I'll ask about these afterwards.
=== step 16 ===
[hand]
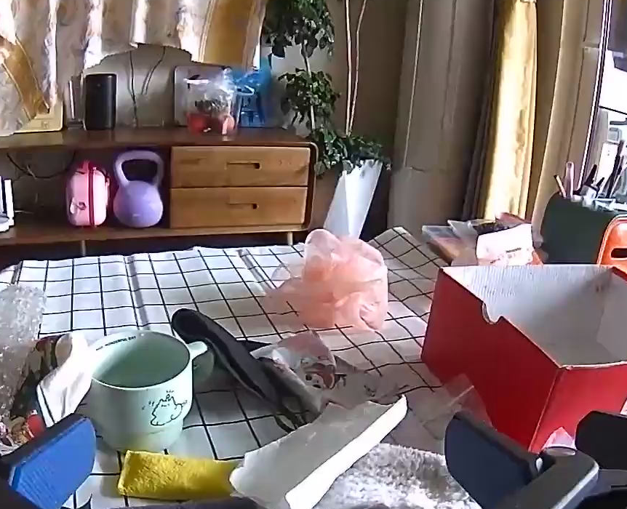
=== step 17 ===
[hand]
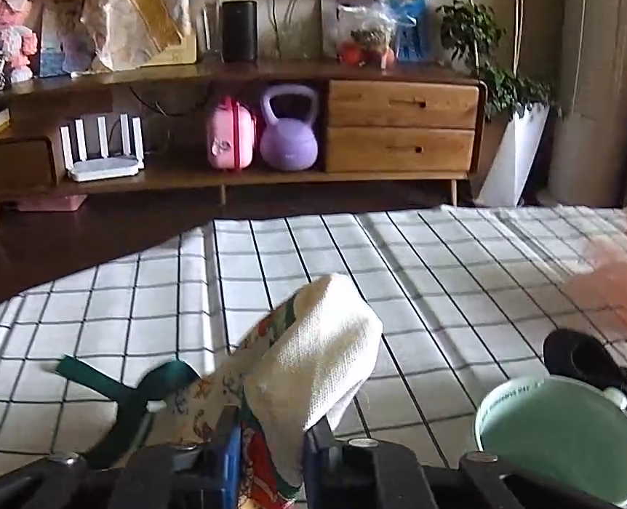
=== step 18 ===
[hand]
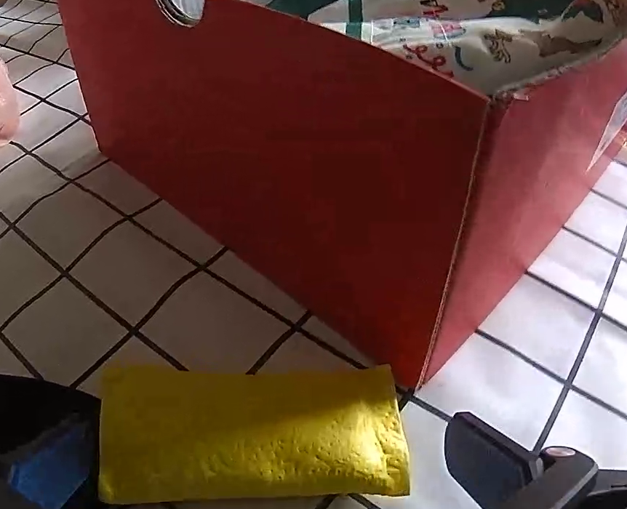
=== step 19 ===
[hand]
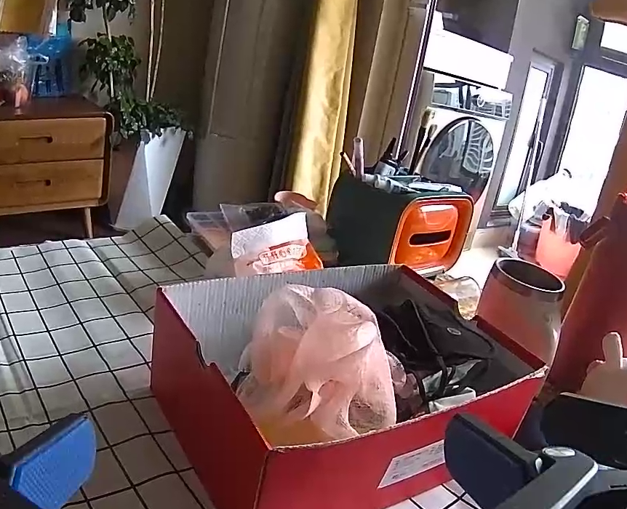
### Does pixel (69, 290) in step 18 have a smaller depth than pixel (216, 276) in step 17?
Yes.

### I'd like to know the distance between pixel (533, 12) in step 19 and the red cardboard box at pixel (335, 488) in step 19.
2662 millimetres.

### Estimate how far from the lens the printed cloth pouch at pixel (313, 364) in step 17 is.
130 millimetres.

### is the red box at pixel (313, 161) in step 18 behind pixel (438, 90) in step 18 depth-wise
Yes.

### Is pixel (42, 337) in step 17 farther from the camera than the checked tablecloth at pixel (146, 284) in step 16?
No.

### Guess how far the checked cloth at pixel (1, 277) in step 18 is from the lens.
210 millimetres.

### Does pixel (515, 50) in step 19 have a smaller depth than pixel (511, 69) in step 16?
No.

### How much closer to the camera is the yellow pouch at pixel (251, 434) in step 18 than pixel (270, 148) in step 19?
1852 millimetres.

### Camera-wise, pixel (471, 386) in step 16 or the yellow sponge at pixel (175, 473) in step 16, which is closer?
The yellow sponge at pixel (175, 473) in step 16.

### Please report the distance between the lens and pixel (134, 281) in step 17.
456 millimetres.

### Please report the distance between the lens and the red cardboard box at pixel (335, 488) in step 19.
334 millimetres.

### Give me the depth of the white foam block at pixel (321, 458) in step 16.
340 millimetres.

